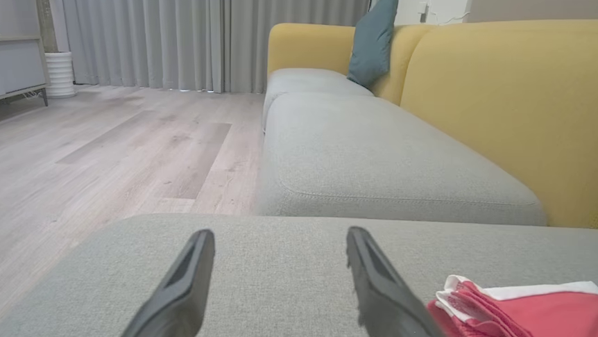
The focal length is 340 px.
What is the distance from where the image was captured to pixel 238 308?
0.282 m

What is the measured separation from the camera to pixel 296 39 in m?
2.819

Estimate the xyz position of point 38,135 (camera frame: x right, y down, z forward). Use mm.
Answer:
(-1517, -201, 1894)

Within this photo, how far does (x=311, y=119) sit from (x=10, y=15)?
9.675 feet

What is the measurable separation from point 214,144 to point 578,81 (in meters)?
1.645

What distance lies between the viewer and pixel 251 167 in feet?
5.487

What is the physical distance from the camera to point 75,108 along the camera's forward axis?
2587mm

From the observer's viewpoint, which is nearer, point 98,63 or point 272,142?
point 272,142

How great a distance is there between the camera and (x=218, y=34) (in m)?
3.522

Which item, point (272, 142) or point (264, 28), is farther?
point (264, 28)

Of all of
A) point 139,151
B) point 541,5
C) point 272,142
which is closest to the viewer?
point 272,142

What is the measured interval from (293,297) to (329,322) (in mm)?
43

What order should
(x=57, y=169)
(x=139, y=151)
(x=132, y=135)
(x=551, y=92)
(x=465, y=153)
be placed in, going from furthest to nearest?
(x=132, y=135), (x=139, y=151), (x=57, y=169), (x=465, y=153), (x=551, y=92)

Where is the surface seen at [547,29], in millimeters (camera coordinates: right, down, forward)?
(594, -330, 865)

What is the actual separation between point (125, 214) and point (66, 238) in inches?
8.08

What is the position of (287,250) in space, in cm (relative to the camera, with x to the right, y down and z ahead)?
(-1.3, 9.2, 37.5)

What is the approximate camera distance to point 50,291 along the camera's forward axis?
0.304 m

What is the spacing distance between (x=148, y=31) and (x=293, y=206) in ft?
11.670

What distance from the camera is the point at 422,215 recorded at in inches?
25.11

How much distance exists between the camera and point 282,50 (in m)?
2.855

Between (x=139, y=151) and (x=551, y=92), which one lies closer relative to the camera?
(x=551, y=92)

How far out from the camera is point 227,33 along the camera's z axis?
3.584 meters

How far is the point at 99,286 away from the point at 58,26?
12.715 feet
